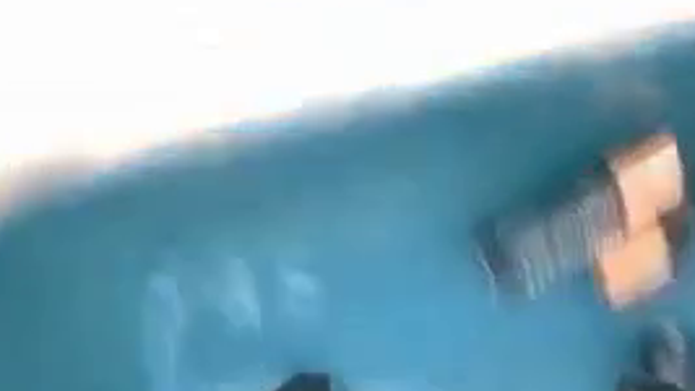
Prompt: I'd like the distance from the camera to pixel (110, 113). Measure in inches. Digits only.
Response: 8.2

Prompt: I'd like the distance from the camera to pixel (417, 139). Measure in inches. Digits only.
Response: 7.9

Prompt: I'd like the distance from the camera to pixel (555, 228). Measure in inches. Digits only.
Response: 7.6

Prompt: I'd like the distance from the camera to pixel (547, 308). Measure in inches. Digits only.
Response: 7.8

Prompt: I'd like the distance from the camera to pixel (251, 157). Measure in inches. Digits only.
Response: 8.1

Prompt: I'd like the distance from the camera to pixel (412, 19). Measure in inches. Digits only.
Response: 7.9

